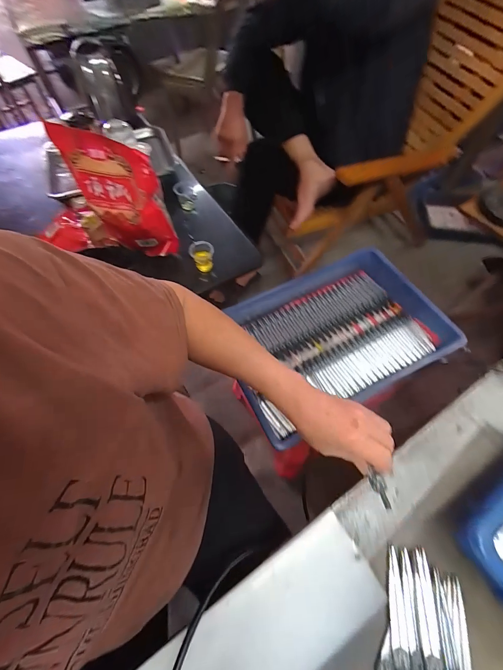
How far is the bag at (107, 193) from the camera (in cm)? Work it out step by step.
Endpoints: (44, 122), (178, 252)
Physical span: about 37.6 cm
Apparent span = sqrt((178 - 44)^2 + (252 - 122)^2) = 187 px
Focal length: about 300 px
Distance from the camera = focal length * physical span / apparent span = 300 * 37.6 / 187 = 60.3 cm
